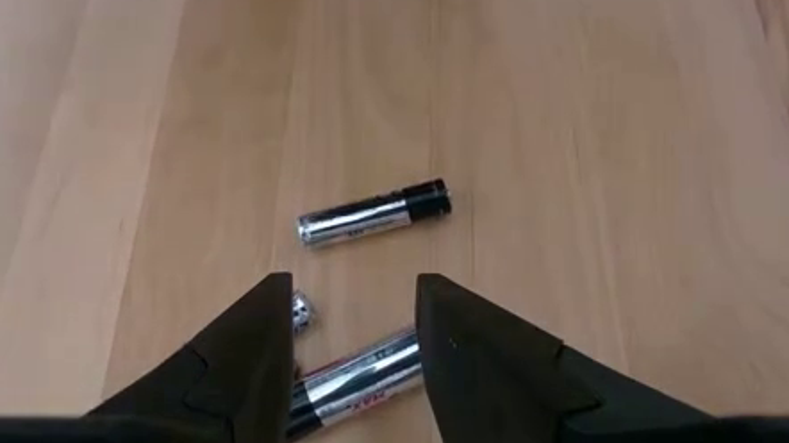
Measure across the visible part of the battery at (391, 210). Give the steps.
True span: about 4.3 cm
Endpoints: (298, 235), (448, 195)
Span in pixels = sqrt((448 - 298)^2 + (235 - 195)^2) = 155 px
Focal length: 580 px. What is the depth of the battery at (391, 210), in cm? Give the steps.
Depth = focal length * true span / span in pixels = 580 * 4.3 / 155 = 16.1 cm
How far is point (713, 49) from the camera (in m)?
0.163
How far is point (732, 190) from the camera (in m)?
0.147
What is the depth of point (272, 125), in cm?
19.0
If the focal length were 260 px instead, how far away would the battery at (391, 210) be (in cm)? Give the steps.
Depth = focal length * true span / span in pixels = 260 * 4.3 / 155 = 7.2 cm
